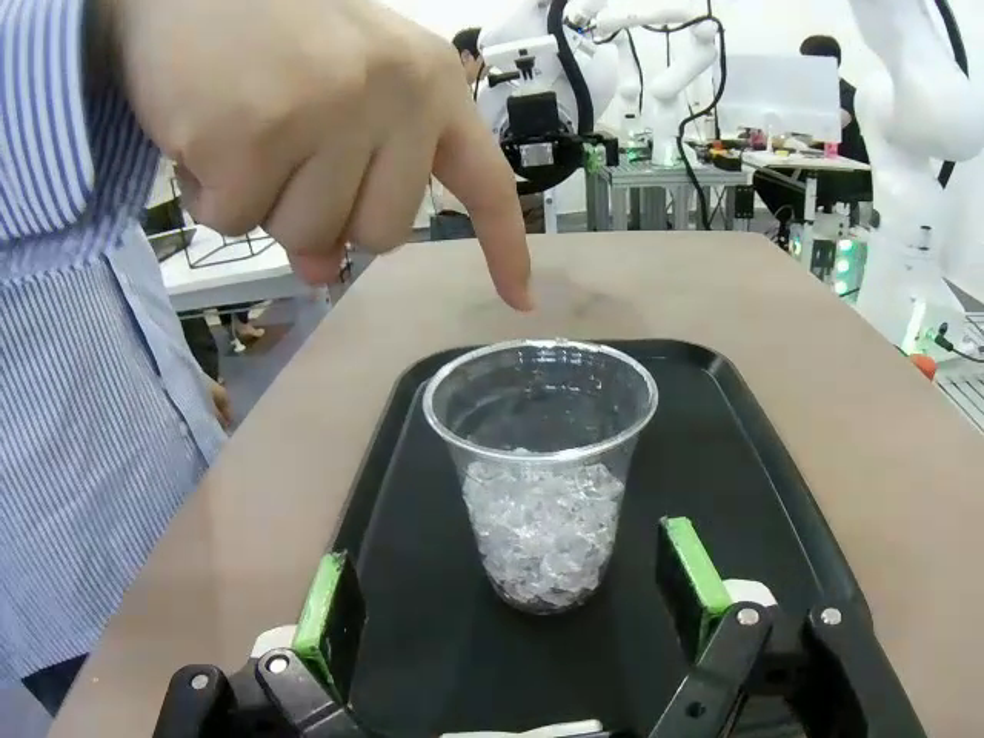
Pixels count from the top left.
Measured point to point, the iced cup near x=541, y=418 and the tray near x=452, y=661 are 12cm apart.
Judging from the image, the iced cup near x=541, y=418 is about 11cm long.
